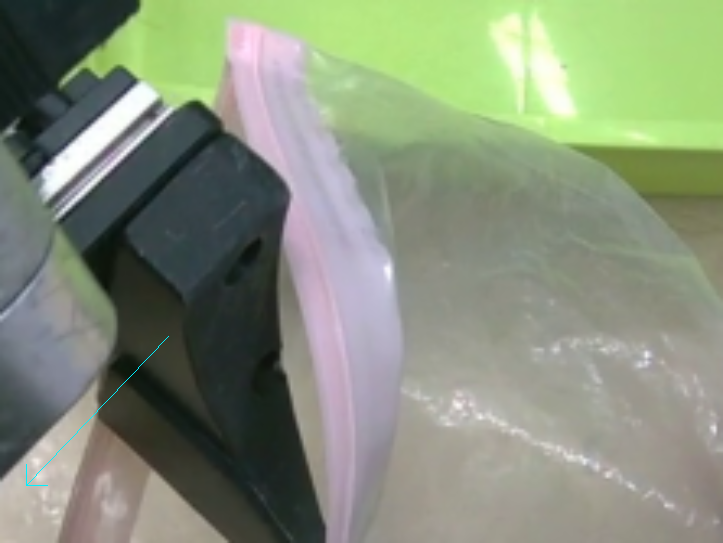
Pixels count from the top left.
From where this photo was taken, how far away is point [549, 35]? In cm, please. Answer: 35 cm
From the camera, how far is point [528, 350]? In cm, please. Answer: 25 cm
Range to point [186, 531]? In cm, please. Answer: 29 cm
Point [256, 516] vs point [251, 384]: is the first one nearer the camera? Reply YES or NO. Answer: NO
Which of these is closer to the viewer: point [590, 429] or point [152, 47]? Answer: Point [590, 429]
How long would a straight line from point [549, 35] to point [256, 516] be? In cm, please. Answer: 24 cm
